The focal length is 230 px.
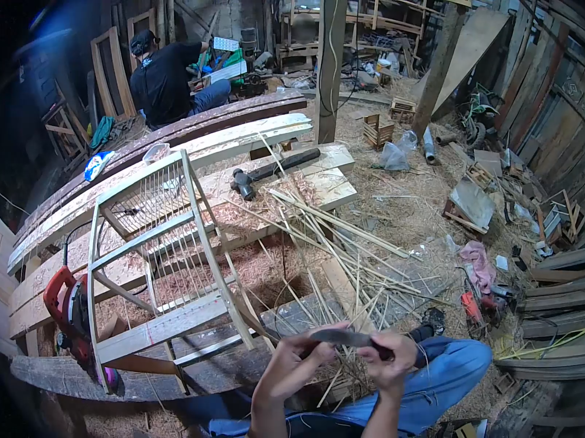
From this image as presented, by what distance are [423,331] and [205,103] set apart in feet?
6.356

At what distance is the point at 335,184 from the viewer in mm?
610

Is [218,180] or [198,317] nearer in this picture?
[198,317]

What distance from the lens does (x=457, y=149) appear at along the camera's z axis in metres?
1.697

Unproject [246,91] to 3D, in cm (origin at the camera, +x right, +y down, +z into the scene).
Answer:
(-52.7, -136.2, 209.0)

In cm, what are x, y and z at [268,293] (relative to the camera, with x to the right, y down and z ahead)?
(-9.8, 29.2, 84.6)

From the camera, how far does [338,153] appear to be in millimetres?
687

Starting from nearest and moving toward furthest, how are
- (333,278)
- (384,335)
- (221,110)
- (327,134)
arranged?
1. (384,335)
2. (333,278)
3. (221,110)
4. (327,134)

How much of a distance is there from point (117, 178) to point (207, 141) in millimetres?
412

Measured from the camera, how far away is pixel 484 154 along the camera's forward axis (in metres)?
1.530

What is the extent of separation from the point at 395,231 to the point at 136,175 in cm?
116.8

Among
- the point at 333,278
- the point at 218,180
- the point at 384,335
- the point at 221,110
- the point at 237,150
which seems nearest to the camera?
the point at 384,335

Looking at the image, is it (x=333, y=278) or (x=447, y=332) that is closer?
(x=333, y=278)

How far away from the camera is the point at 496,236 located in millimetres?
1109

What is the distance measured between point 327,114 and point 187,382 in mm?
1264

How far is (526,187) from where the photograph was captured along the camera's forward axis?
55.10 inches

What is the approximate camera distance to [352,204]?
124.0cm

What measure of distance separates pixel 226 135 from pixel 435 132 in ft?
7.050

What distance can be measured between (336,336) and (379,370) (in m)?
0.106

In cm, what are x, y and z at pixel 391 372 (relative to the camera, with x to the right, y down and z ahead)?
(13.1, 21.3, 23.4)

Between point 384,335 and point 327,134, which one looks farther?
point 327,134

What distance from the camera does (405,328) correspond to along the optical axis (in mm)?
848

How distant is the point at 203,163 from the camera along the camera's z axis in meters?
0.743
